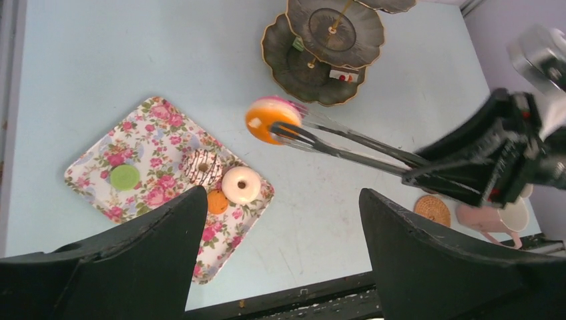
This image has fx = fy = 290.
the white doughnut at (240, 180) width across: 0.068 metres
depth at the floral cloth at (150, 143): 0.515 metres
